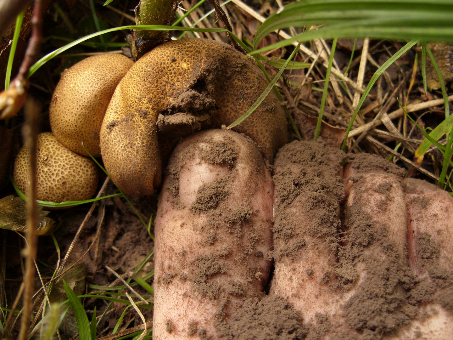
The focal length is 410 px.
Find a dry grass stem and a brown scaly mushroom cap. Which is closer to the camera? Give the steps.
Dry grass stem: pixel (361, 71), depth ≈ 12.0 cm
Brown scaly mushroom cap: pixel (183, 108), depth ≈ 8.8 cm
Comparison: 8.8 < 12.0
Closer to the camera: brown scaly mushroom cap
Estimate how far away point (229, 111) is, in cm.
9.4
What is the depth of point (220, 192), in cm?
8.6
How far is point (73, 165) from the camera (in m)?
0.101
